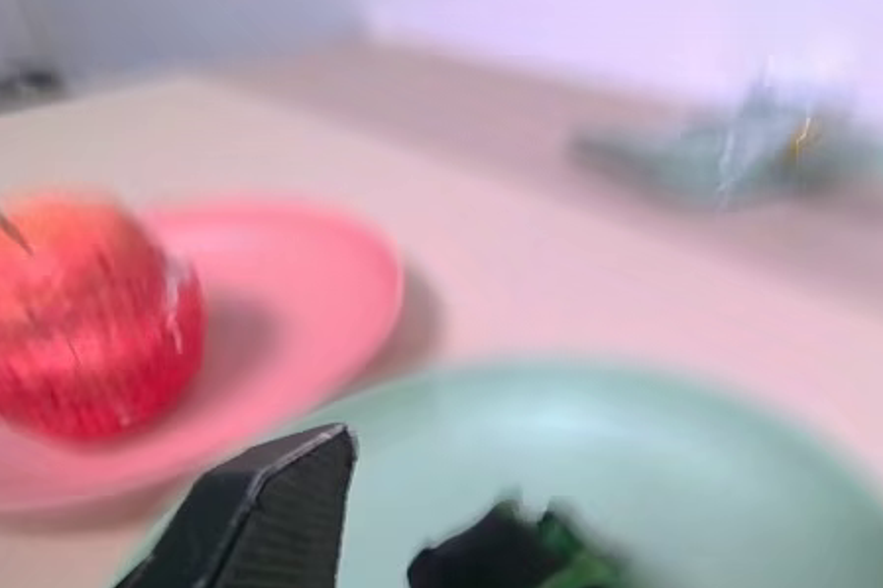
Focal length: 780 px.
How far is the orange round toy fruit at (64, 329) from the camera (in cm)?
24.2
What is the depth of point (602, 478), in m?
0.228
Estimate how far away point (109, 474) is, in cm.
24.1
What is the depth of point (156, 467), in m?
0.242
